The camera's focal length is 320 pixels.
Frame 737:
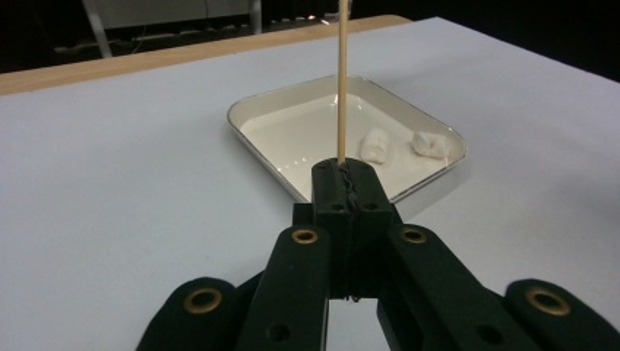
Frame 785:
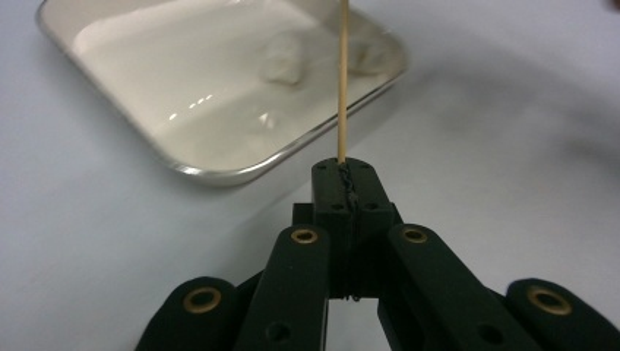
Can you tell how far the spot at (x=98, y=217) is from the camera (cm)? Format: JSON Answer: {"result_cm": 11.8}
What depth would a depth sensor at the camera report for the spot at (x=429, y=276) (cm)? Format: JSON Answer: {"result_cm": 5.7}
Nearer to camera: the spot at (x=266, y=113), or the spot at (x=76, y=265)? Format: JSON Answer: {"result": "spot at (x=76, y=265)"}
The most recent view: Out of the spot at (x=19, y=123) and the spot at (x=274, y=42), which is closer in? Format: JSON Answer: {"result": "spot at (x=19, y=123)"}
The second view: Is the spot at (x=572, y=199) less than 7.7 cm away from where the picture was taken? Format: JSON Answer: {"result": false}
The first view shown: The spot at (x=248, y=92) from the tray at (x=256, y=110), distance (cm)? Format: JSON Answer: {"result_cm": 4.9}
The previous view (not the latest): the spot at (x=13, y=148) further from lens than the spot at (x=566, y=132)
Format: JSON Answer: {"result": false}
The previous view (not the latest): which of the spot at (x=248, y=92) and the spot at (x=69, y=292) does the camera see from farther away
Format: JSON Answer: {"result": "spot at (x=248, y=92)"}
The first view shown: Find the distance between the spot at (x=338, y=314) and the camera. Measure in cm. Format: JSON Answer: {"result_cm": 15.9}
